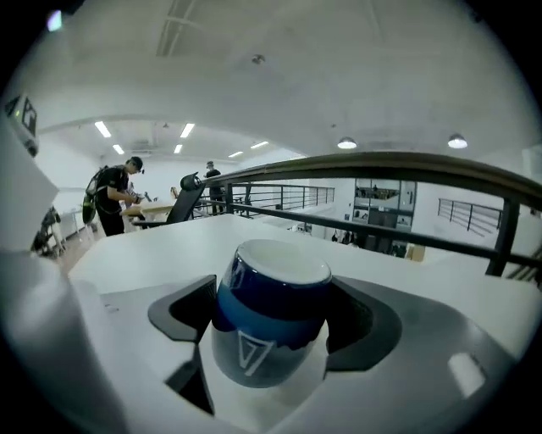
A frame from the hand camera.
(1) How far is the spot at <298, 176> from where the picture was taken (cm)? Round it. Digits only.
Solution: 51
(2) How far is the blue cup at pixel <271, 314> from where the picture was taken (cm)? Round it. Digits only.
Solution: 7
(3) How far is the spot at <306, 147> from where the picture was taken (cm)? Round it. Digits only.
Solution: 393
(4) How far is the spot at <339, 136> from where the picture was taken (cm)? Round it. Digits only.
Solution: 389
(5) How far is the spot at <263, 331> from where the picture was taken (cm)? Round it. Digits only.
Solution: 7
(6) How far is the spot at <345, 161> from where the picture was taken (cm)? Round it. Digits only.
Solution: 36
